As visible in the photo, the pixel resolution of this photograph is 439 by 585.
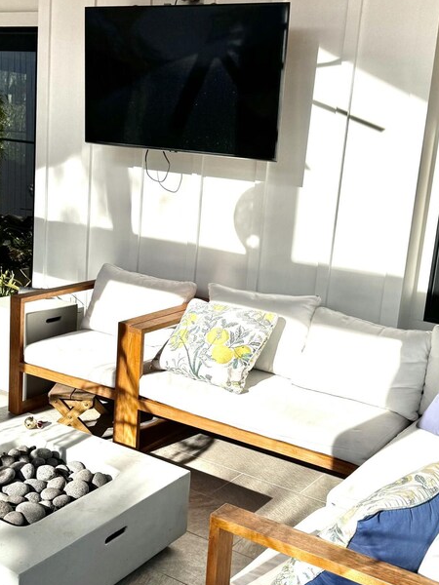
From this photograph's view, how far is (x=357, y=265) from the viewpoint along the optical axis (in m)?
4.17

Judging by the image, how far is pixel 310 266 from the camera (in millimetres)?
4322

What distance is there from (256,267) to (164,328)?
699mm

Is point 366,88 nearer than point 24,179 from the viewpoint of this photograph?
Yes

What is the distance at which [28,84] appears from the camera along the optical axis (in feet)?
18.4

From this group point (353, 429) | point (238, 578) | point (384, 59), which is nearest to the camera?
point (238, 578)

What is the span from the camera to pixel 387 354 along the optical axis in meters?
3.64

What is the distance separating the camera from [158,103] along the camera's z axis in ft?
14.5

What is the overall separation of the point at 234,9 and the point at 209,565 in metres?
2.97

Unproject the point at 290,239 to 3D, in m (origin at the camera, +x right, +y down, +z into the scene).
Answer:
(0.40, -0.30, 4.37)

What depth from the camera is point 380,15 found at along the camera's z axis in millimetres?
3934

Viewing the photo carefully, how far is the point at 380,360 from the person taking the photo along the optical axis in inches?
144

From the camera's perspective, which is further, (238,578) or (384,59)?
(384,59)

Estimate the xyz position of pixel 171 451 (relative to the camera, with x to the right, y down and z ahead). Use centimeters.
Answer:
(-26, 85, 404)

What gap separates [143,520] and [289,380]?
1.36m

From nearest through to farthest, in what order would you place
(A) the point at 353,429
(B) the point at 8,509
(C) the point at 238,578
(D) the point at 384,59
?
(C) the point at 238,578 < (B) the point at 8,509 < (A) the point at 353,429 < (D) the point at 384,59

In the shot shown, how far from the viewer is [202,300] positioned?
168 inches

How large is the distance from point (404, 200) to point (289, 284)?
2.66ft

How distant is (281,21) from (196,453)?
7.44ft

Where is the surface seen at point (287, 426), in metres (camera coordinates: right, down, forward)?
(0.30, 0.60, 3.43)

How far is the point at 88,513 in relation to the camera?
2647 mm

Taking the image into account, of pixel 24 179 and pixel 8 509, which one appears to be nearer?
pixel 8 509

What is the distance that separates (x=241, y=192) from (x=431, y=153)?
109 cm
